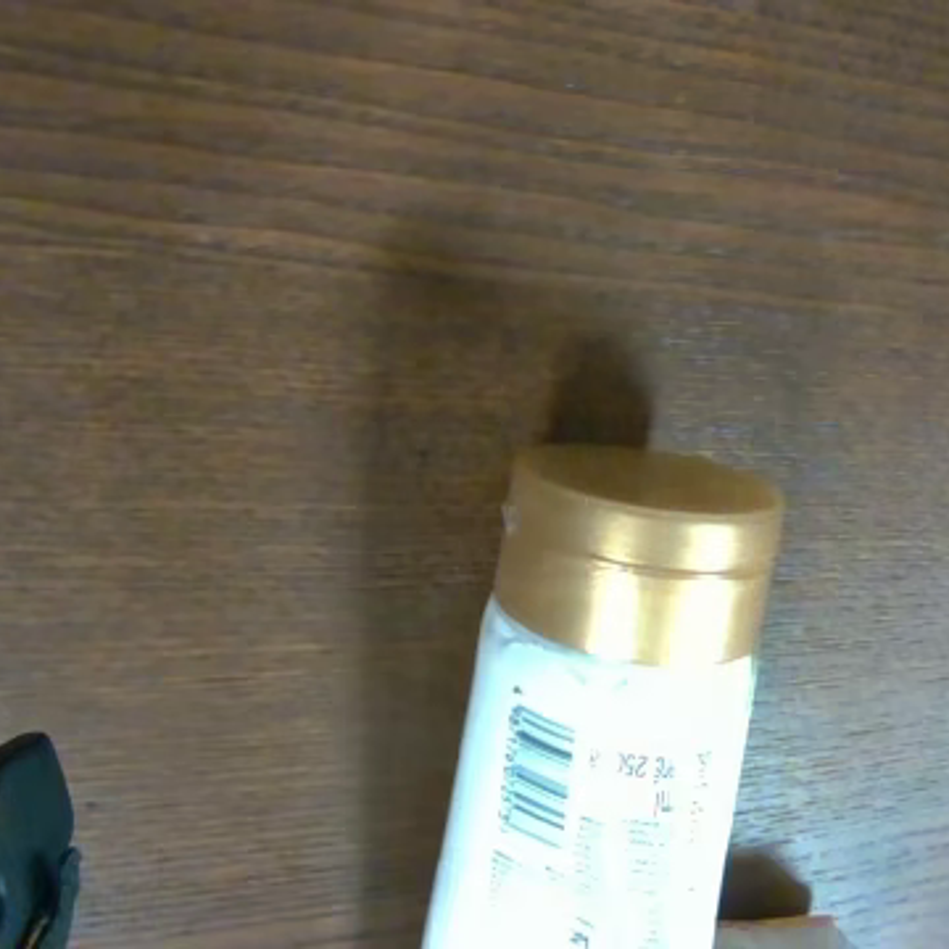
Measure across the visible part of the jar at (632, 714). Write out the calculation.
True size ~ 4.8 cm
Endpoints: (473, 687), (745, 734)
Size in the image = sqrt((745 - 473)**2 + (734 - 687)**2) = 276 px
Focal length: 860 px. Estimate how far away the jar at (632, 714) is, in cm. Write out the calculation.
Depth = focal length * true size / size in the image = 860 * 4.8 / 276 = 15.0 cm
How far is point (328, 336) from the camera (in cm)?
15.8
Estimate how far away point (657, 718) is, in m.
0.140
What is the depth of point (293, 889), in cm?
18.8
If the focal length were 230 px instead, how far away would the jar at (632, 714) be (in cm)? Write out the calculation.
Depth = focal length * true size / size in the image = 230 * 4.8 / 276 = 4.0 cm
